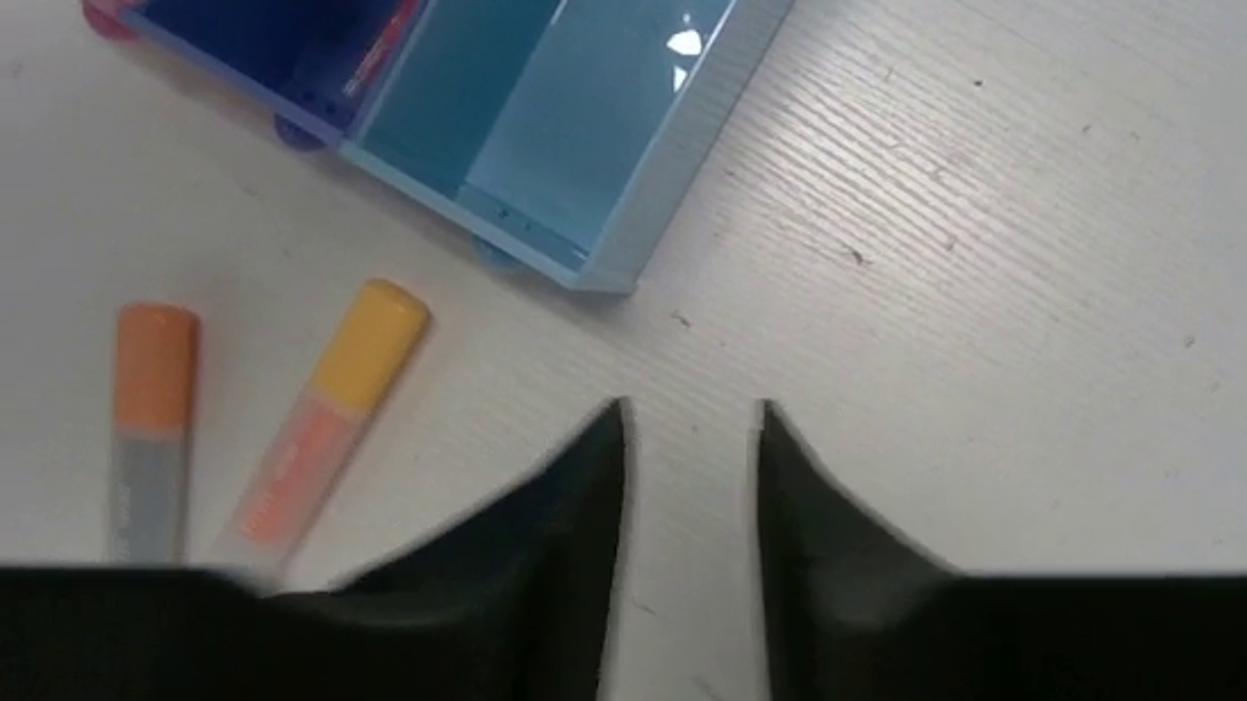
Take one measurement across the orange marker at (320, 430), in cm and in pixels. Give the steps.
True size ≈ 2.2 cm
Edges: (293, 415), (351, 449)
Apparent size = sqrt((351 - 293)^2 + (449 - 415)^2) = 67 px
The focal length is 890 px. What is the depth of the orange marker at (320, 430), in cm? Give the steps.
Distance from the camera = focal length * true size / apparent size = 890 * 2.2 / 67 = 29.2 cm
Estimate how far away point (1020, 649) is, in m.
0.032
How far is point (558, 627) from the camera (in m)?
0.088
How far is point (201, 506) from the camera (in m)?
0.317
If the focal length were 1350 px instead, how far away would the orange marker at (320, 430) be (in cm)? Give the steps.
Distance from the camera = focal length * true size / apparent size = 1350 * 2.2 / 67 = 44.3 cm
